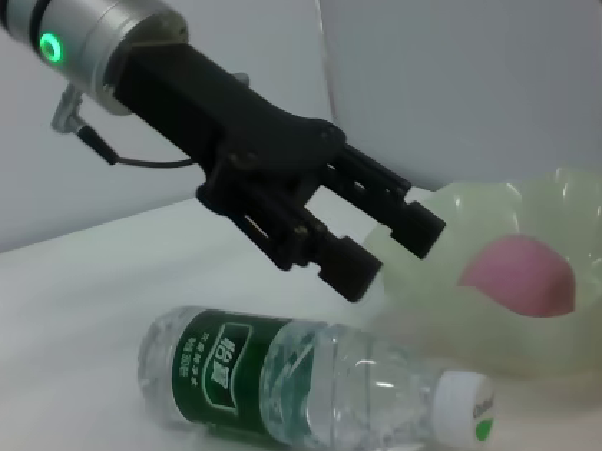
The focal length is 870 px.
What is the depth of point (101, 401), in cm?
50.4
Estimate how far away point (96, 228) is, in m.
0.852
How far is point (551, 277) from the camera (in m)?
0.474
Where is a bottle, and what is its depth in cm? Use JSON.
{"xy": [324, 388], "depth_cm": 39.2}
